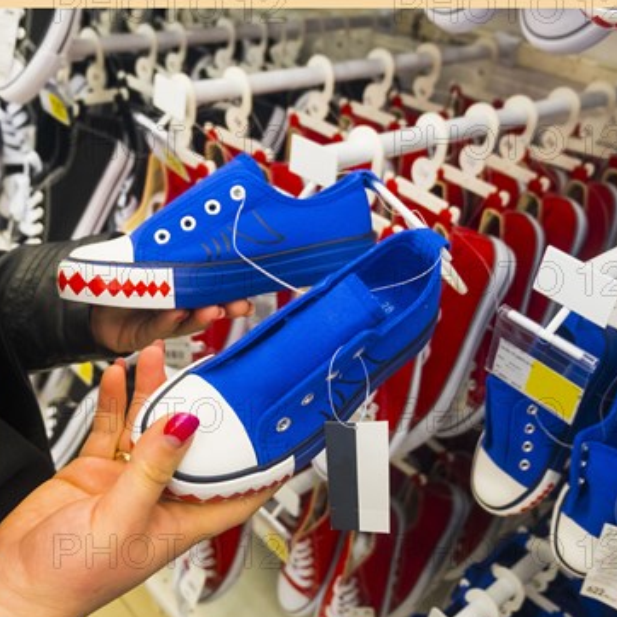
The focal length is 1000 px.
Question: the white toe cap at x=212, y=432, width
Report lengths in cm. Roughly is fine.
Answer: 6 cm

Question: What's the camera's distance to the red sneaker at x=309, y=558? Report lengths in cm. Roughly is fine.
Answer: 88 cm

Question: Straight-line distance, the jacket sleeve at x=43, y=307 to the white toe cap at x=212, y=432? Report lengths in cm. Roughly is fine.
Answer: 16 cm

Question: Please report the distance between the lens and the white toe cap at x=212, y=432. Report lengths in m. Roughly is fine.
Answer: 0.55 m

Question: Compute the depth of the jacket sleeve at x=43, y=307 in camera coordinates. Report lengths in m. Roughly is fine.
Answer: 0.64 m

